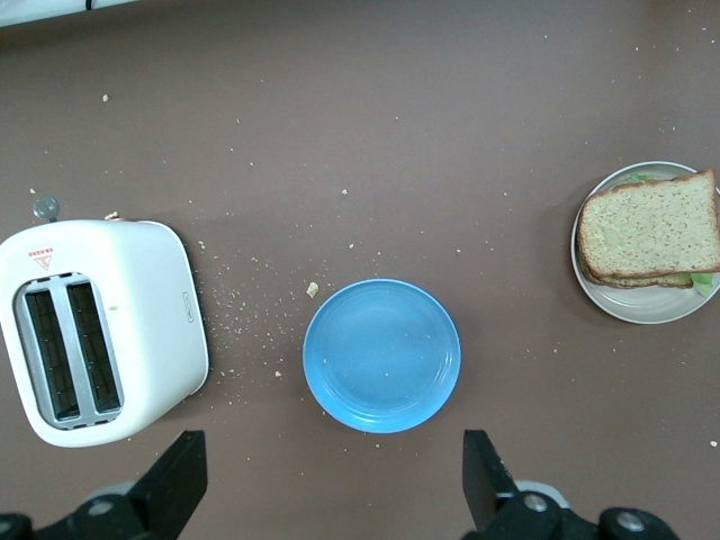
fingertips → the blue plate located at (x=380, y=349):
40.1 cm
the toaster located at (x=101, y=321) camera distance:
40.8 cm
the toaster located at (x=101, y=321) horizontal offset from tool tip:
Left 23.7 cm
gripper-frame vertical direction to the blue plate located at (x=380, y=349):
Down
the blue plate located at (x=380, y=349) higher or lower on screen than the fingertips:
Higher
